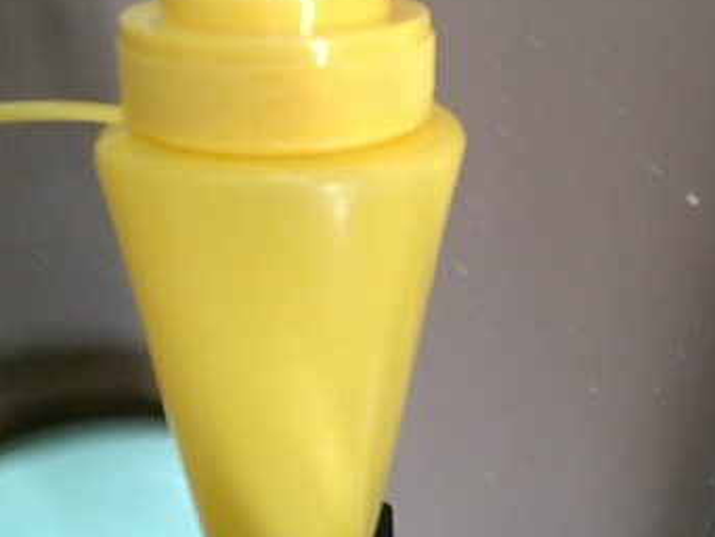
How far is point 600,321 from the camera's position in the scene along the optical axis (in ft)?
1.32

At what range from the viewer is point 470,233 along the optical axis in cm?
33.4

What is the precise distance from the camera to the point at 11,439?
290 mm

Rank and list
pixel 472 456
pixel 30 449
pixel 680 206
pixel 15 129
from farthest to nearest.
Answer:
1. pixel 472 456
2. pixel 680 206
3. pixel 30 449
4. pixel 15 129

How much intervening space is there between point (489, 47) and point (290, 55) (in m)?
0.22

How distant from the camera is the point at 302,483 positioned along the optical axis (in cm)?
10.0

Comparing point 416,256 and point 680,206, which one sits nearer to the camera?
point 416,256

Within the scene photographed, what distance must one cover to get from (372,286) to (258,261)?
13 mm

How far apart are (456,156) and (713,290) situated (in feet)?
1.08

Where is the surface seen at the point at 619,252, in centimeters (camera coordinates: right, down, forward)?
(12.4, -0.7, 38.1)

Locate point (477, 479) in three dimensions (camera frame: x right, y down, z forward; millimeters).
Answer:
(64, 113, 434)

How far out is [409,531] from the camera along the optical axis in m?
0.43

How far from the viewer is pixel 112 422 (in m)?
0.30

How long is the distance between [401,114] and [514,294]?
26.8 centimetres

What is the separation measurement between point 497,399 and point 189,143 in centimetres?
33.9

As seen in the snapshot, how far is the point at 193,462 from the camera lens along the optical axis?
102 millimetres

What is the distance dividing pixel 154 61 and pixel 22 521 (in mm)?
270

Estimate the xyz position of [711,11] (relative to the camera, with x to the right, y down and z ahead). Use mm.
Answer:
(144, -104, 324)

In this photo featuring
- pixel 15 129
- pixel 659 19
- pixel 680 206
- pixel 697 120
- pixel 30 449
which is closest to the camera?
pixel 15 129

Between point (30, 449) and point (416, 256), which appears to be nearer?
point (416, 256)

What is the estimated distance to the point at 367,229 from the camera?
0.09 meters

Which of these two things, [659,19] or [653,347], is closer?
[659,19]

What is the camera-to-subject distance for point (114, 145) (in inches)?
3.48
